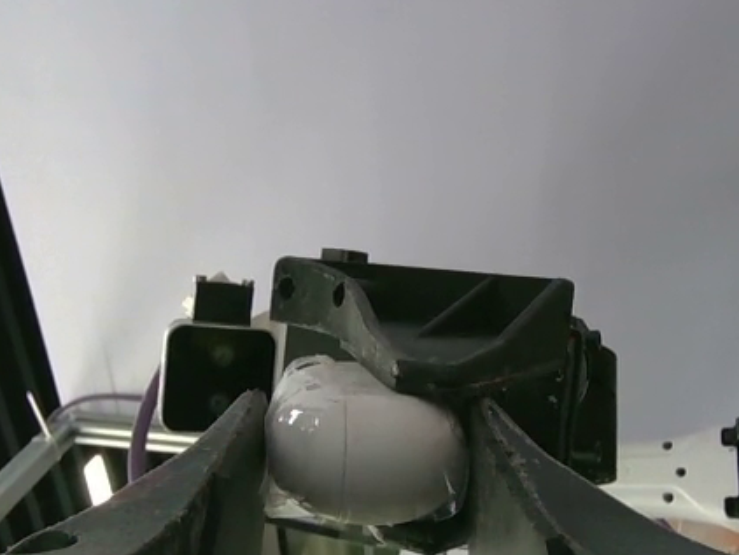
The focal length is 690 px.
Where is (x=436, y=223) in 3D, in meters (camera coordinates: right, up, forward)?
(0.073, 0.058, 0.743)

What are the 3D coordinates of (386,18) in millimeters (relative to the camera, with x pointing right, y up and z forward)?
(16, 248, 668)

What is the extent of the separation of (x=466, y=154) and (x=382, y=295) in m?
0.516

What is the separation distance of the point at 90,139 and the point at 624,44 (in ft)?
1.875

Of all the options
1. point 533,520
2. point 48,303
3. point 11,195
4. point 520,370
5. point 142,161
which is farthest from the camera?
point 48,303

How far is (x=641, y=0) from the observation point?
61.7 centimetres

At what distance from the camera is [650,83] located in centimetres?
64.2

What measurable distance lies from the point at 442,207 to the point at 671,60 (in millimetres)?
259

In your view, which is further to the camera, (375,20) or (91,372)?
(91,372)

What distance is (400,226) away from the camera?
0.752 meters

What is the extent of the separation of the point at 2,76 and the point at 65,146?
97 millimetres

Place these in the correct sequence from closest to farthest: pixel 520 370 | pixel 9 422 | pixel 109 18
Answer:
1. pixel 520 370
2. pixel 109 18
3. pixel 9 422

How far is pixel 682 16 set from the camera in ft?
2.016

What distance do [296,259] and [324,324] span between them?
3.2 centimetres

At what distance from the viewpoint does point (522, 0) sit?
0.638 metres

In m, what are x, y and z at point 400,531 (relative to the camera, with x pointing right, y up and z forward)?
(0.006, -0.052, 0.139)

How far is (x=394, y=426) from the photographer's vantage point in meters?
0.121

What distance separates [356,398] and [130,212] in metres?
0.748

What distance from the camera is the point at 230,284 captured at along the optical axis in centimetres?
27.2

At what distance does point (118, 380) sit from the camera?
0.926 meters

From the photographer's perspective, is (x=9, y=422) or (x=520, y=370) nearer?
(x=520, y=370)

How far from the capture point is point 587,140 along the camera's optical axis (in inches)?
26.60

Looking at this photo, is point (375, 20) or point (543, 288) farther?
point (375, 20)
